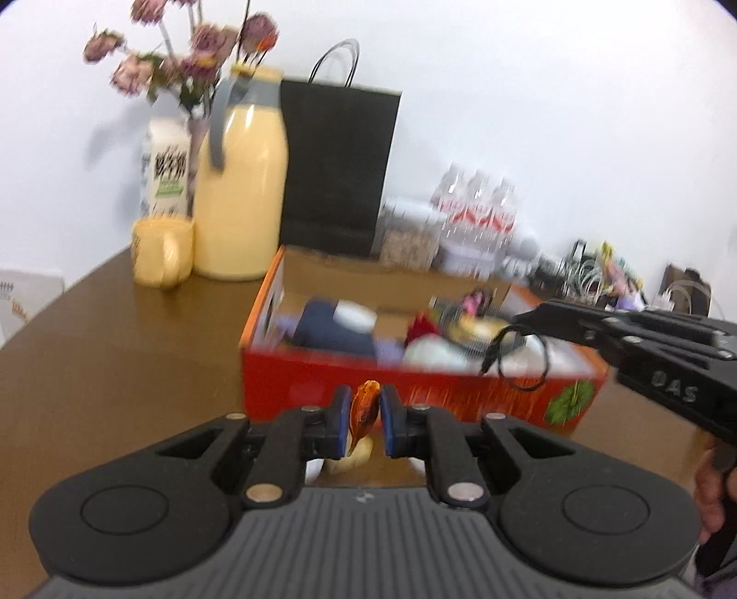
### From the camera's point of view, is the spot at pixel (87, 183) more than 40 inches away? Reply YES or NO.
NO

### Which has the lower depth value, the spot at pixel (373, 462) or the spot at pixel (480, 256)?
I'd say the spot at pixel (373, 462).

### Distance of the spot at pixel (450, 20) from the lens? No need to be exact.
I'd estimate 21 inches.

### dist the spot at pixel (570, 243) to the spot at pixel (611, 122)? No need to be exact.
15 inches

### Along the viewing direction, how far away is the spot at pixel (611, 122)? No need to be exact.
26 inches, roughly.

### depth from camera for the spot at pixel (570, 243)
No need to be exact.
Roughly 31 inches.

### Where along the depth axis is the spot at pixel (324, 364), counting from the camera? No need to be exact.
Maybe 9 inches.

